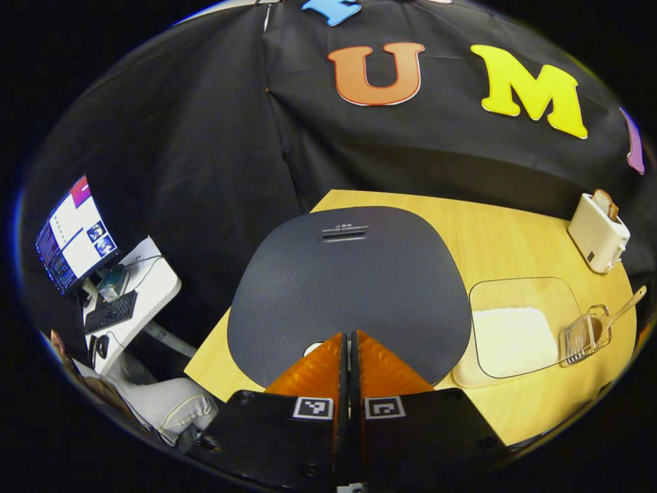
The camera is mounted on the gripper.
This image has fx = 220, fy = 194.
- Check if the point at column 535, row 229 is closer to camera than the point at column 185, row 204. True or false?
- True.
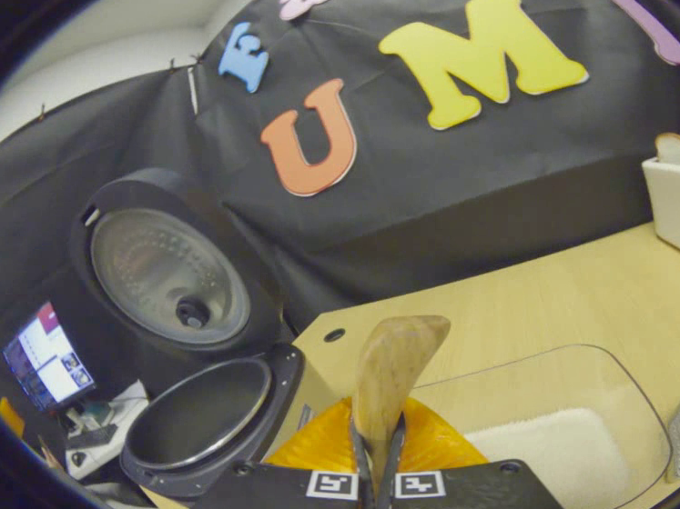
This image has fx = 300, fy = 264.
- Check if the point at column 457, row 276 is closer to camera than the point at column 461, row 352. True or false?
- False.
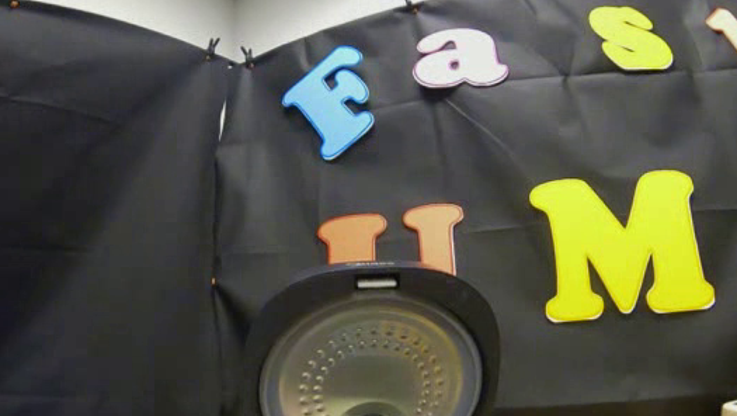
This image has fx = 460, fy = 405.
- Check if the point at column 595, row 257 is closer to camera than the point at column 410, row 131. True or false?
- True.
